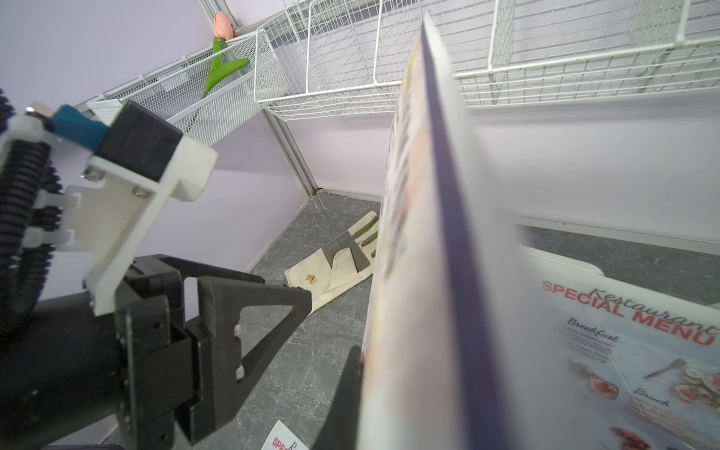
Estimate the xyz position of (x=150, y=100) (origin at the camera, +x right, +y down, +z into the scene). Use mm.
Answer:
(-360, -187, 428)

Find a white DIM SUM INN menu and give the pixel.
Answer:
(421, 272)

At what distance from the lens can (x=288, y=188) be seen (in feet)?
2.36

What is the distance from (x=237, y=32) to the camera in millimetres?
503

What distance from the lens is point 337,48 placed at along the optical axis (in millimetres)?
425

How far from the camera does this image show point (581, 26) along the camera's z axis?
27.2 centimetres

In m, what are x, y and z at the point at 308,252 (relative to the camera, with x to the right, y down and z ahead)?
(-0.125, 0.073, 0.586)

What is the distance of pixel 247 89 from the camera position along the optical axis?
43.6cm

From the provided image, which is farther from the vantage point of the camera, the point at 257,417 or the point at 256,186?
the point at 256,186

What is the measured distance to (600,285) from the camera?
16.8 cm

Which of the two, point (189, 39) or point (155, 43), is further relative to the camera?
point (189, 39)

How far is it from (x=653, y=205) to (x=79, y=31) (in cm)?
85.3

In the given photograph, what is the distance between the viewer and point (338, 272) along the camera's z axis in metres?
0.51

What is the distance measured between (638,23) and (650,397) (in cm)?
31.6

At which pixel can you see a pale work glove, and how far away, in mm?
[335,269], 514 mm

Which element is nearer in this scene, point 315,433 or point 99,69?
point 315,433

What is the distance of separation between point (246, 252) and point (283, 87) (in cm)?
37.1

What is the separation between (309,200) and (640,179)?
25.79 inches

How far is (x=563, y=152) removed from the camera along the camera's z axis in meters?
0.36
